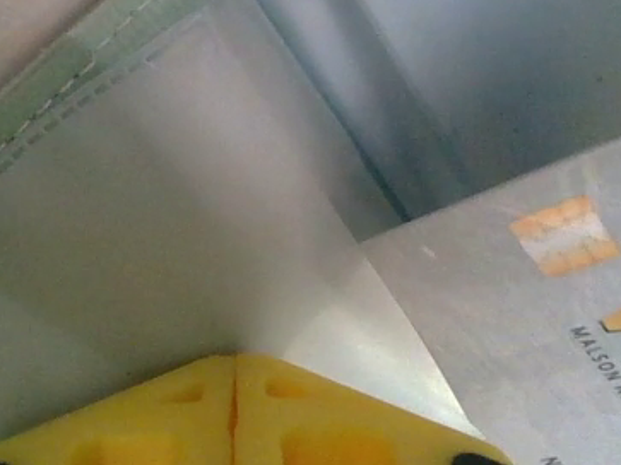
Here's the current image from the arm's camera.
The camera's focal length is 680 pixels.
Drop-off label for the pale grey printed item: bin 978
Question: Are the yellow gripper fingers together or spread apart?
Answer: The yellow fingers are together, meeting along a narrow seam.

Question: Looking at the image, how far left or right of the fingertips is the point at pixel (x=16, y=123)? (Unit: meters) Number only. Use signs: + is right.
Answer: -0.024

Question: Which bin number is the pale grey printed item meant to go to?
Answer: Bin 978

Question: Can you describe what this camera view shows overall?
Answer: Two yellow gripper fingers poke in at the bottom, in front of a smooth, shiny greyish surface with a green stitched-looking strip at the upper left. To the right is a flat pale grey item with an orange and white patch and some dark printed lettering. The upper right is a plain blue-grey area, and the picture is somewhat blurry.

Question: In the camera on the hand, the point at pixel (x=16, y=123) is how much up or down from the gripper center line? (Unit: meters) Number only. Count down as positive.
Answer: -0.042

